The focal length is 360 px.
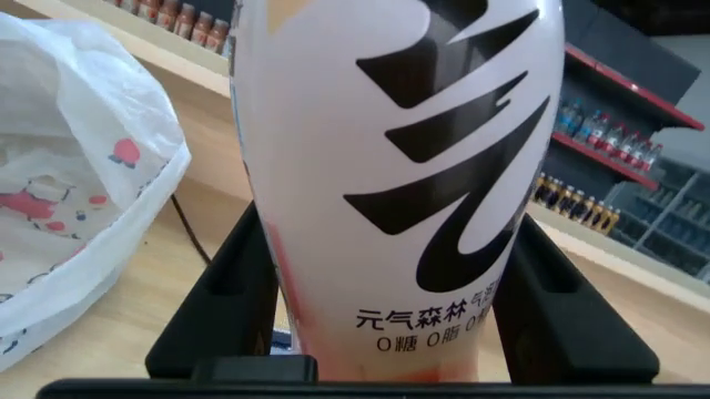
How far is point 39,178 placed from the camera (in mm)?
371

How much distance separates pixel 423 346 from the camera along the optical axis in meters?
0.080

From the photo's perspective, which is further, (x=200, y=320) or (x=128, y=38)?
(x=128, y=38)

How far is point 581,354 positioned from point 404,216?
0.042 meters

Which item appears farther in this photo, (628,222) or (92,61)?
(628,222)

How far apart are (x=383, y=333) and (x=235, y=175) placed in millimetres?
483

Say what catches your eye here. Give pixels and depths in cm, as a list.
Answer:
- pink bottle (399,166): 5.8 cm

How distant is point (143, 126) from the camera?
0.968ft

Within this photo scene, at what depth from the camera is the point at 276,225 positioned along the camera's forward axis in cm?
7.2

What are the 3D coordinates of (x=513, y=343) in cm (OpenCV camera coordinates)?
(3.9, 3.6, 8.9)

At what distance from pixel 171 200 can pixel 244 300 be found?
42.8cm

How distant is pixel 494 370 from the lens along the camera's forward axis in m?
0.433

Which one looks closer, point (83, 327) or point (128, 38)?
point (83, 327)

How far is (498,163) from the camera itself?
0.063 m

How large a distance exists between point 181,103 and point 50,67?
181mm

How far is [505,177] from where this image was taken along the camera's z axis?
0.065m

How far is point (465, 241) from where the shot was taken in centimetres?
6.8

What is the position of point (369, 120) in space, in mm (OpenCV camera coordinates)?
(2, -12, 55)
